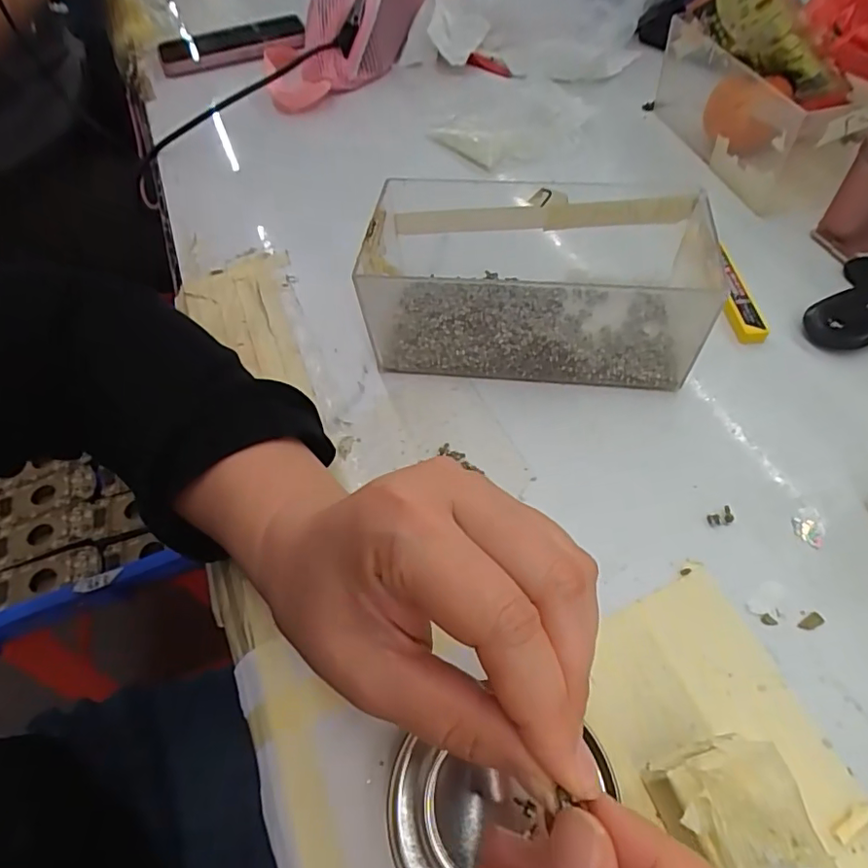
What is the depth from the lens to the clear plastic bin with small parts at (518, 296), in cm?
31.9
